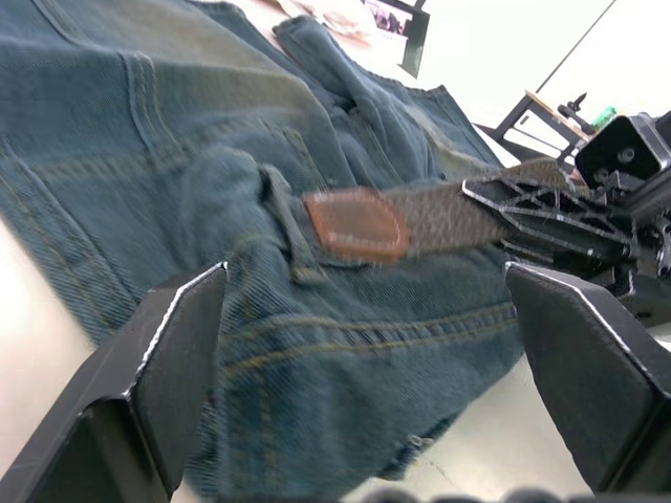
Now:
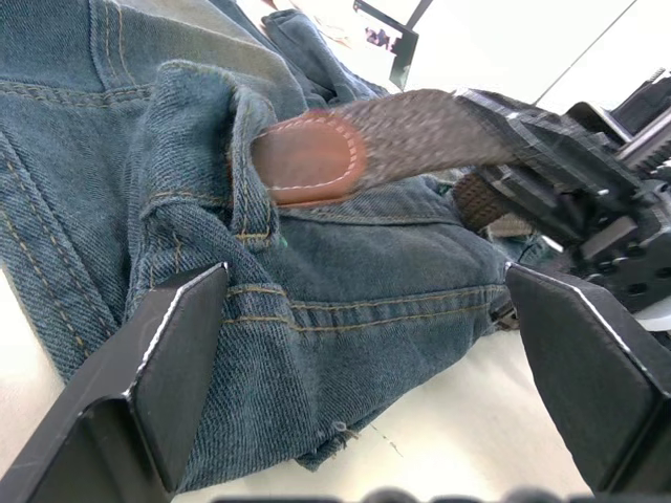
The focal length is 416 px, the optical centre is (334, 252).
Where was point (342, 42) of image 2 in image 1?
[353, 37]
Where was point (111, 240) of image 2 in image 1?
hidden
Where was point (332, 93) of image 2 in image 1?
[352, 103]
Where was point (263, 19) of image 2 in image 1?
[274, 29]
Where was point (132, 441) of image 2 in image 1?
on the gripper
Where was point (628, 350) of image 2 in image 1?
on the gripper
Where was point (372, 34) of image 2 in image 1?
[382, 19]
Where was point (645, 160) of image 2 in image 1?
out of view
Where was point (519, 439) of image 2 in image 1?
hidden
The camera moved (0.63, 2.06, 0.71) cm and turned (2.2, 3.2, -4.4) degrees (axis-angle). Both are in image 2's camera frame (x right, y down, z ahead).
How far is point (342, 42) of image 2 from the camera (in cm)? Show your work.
Same point in image 1: (353, 37)
Lens distortion: small
With the camera's turn undone = (353, 37) rotated by (-2.2, -3.2, 4.4) degrees = (345, 58)
Disparity in y = 58 - 42 = 16 px
Pixels from centre = 58 - 252 = -194 px
Depth = (focal length × move down - pixels from centre × move ahead) / disparity = (416 × 2.06 - (-194) × 0.71) / 16 = (856.96 - (-137.74)) / 16 = 994.7 / 16 = 62.2 cm
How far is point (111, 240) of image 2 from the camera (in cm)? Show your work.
Same point in image 1: hidden, so can't triangulate
Estimated depth ≈ 11.0 cm
